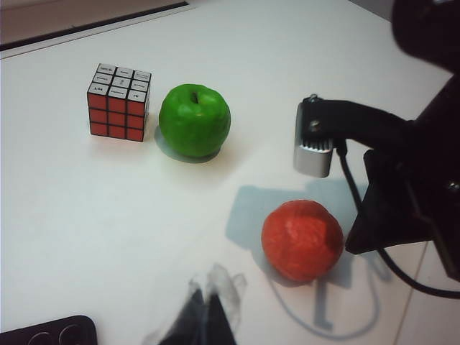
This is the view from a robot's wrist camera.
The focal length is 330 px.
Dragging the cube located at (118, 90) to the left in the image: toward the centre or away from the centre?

away from the centre

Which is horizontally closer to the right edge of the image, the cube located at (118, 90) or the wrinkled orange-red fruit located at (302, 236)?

the wrinkled orange-red fruit

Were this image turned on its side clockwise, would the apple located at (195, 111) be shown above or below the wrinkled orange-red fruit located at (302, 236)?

above

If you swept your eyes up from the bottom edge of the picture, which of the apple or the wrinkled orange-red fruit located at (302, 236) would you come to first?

the wrinkled orange-red fruit

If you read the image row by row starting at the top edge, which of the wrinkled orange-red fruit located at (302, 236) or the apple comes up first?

the apple

